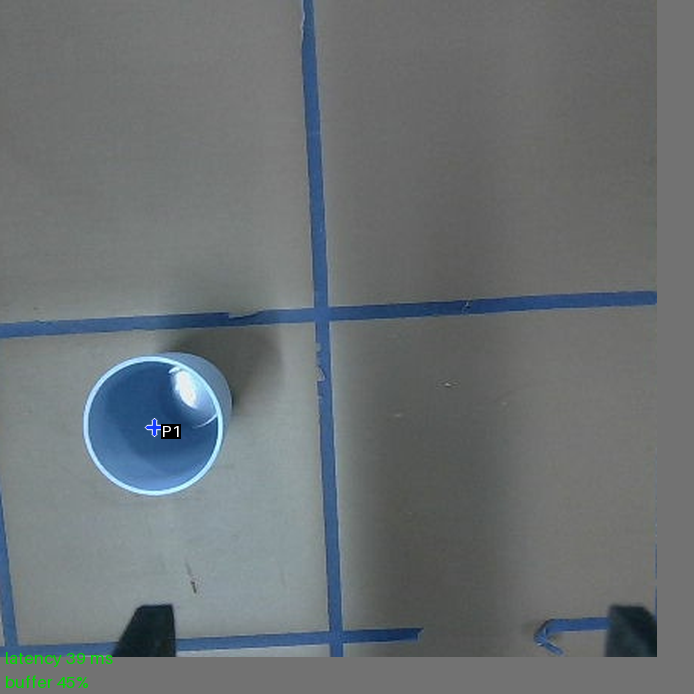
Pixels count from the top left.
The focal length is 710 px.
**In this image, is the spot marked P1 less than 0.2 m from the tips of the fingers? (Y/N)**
N

